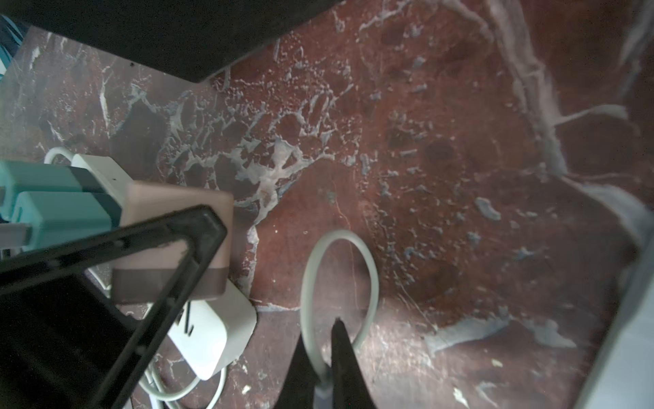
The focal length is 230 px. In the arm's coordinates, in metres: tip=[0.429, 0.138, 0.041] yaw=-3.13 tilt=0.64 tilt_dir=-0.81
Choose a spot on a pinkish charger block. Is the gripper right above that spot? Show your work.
Pinkish charger block: at (177, 200)
Where the gripper would land: (346, 304)
Offset right in the picture ≈ -0.053 m
Offset up in the picture ≈ 0.051 m
Picture right, in the arm's axes = (cos(yaw), sin(yaw)) = (cos(-3.13), sin(-3.13)) = (-1.000, -0.012)
Picture up, in the arm's axes = (-sin(yaw), cos(yaw)) = (0.012, -1.000)
Move = offset right × picture right + offset up × picture up = -0.053 × (-1.000, -0.012) + 0.051 × (0.012, -1.000) = (0.054, -0.050) m
New position = tip + move = (0.429, 0.138) + (0.054, -0.050) = (0.483, 0.088) m
Length of the move = √(0.054² + (-0.050)²) = 0.074 m
Lined up (within 0.02 m)? 0.074 ≥ 0.02, so no
